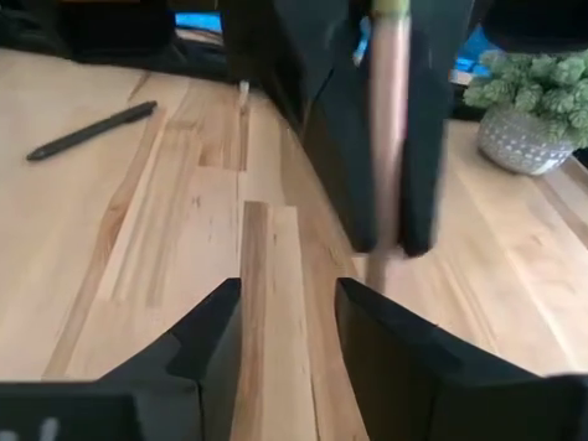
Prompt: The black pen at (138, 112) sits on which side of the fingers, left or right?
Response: left

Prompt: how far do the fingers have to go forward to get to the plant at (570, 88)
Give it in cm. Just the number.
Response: 28.2

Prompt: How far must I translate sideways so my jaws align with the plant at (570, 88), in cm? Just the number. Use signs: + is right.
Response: +27.0

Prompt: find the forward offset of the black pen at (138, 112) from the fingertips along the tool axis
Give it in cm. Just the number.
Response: 31.5

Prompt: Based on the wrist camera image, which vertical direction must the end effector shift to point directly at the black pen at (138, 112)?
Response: up

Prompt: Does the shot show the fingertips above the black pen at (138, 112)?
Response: no

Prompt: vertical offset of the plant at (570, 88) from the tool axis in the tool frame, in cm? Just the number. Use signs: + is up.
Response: +4.3

